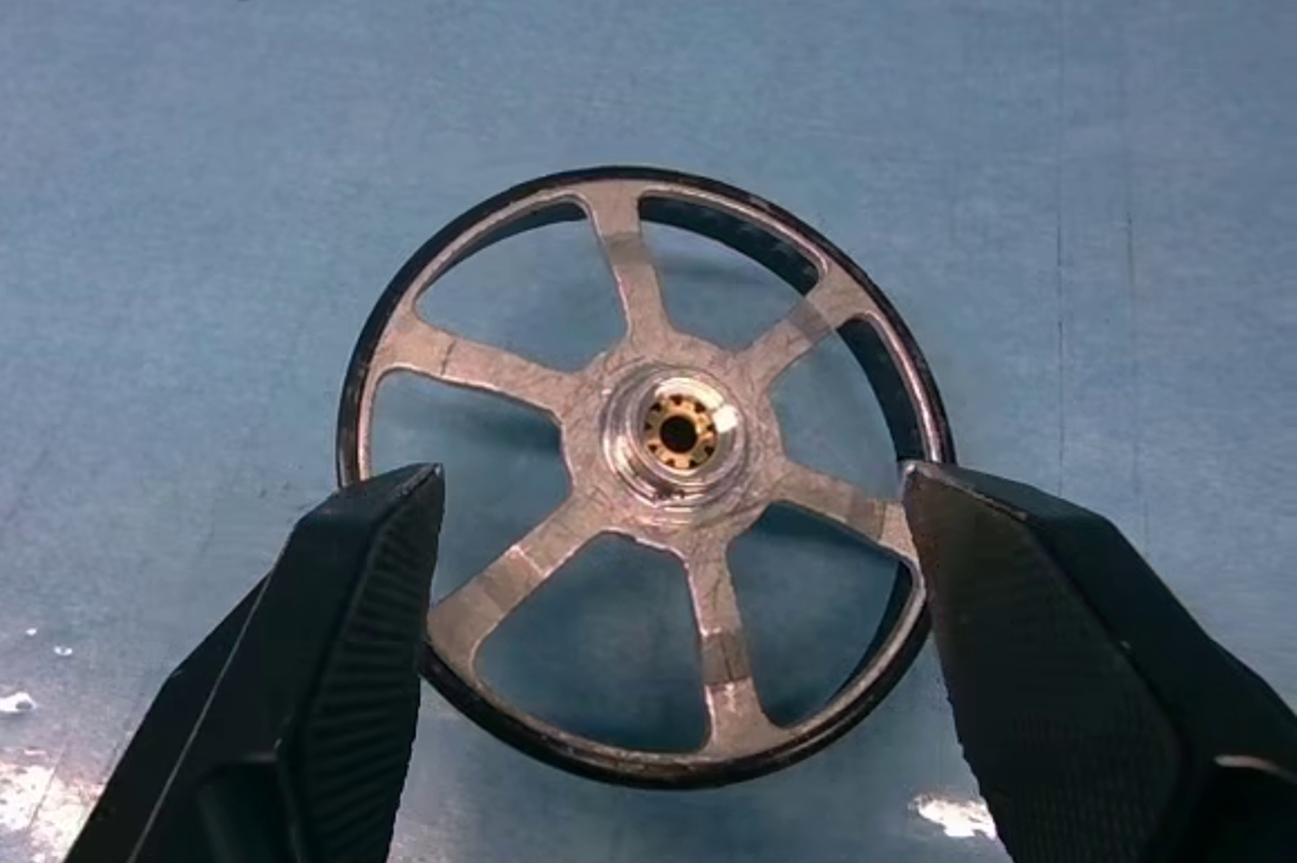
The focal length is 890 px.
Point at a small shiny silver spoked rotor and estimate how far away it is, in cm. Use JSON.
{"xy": [674, 452], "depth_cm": 12.1}
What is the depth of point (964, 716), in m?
0.09
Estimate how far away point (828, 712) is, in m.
0.12
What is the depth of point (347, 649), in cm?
6.9
